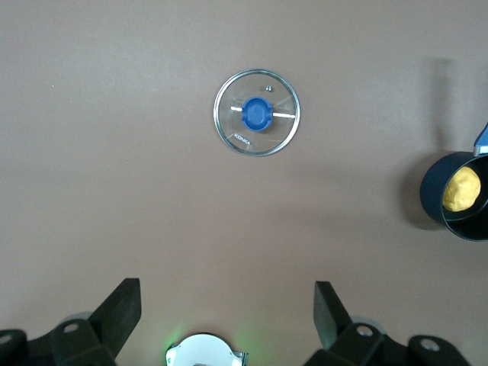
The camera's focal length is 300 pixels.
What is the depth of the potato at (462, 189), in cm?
56.7
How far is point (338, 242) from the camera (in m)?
0.654
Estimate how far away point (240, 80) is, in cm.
58.3
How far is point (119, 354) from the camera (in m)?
0.737
